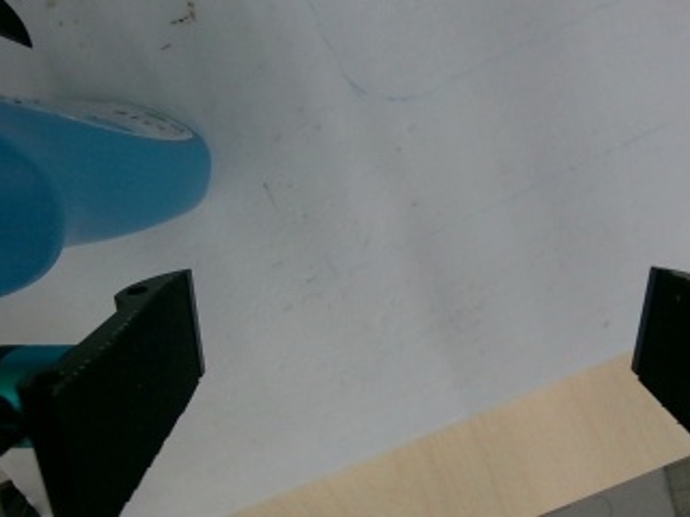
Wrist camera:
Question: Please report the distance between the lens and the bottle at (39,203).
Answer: Somewhere near 4.5 inches.

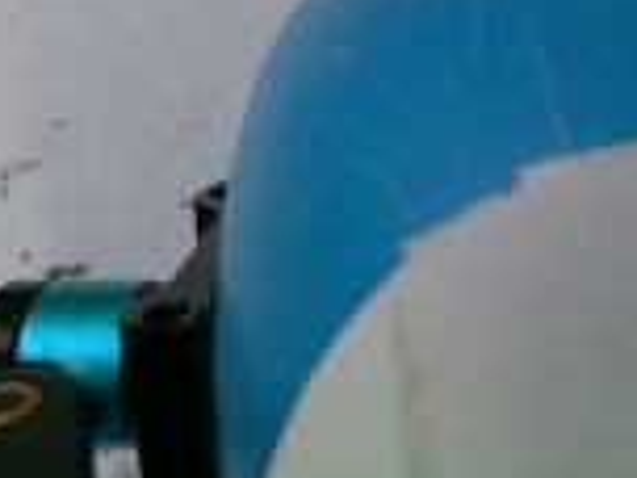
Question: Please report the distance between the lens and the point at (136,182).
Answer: Somewhere near 10.3 inches.

